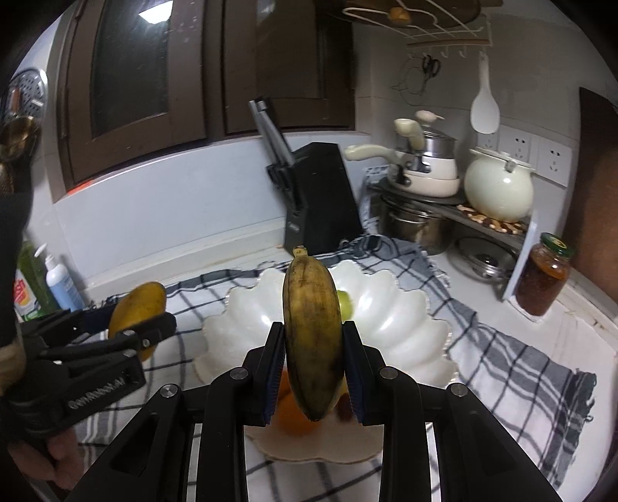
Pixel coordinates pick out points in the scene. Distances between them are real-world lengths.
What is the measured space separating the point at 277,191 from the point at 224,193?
11.9 cm

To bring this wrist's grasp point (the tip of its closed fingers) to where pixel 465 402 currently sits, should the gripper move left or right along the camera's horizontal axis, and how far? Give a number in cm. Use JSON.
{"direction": "right", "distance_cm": 4.8}

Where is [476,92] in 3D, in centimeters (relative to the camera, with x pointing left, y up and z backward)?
(-35.5, 37.3, -31.7)

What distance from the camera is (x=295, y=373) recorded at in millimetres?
97

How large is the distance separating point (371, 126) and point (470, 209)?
339mm

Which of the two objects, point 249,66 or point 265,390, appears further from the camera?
point 249,66

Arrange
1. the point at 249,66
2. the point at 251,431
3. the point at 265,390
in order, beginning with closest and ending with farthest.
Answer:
1. the point at 265,390
2. the point at 251,431
3. the point at 249,66

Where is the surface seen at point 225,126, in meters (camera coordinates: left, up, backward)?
(0.195, 0.310, -0.442)

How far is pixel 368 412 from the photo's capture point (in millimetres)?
62

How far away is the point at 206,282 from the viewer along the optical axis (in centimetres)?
43.0

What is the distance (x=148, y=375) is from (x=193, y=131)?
0.436 metres

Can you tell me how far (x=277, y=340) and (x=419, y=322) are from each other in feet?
0.775

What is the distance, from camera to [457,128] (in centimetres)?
45.7

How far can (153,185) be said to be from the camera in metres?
0.368

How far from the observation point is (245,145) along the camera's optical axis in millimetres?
425

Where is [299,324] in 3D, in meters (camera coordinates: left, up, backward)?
(0.006, -0.026, -0.104)

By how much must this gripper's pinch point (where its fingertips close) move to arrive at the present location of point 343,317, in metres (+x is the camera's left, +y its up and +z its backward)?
(-0.041, -0.034, -0.182)

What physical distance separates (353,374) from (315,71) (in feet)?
2.157

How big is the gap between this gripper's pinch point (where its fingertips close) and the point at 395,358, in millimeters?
197

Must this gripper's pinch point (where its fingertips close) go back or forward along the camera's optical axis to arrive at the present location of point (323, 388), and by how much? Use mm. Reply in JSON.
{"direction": "back", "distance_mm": 38}

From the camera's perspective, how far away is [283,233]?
0.552 metres

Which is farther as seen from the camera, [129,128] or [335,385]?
[129,128]

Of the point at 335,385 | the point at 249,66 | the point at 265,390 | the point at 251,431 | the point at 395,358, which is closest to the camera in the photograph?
the point at 265,390

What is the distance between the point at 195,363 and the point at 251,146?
0.411m

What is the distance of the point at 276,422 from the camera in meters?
0.194

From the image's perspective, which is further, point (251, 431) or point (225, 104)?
point (225, 104)

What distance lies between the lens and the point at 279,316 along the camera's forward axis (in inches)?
13.35
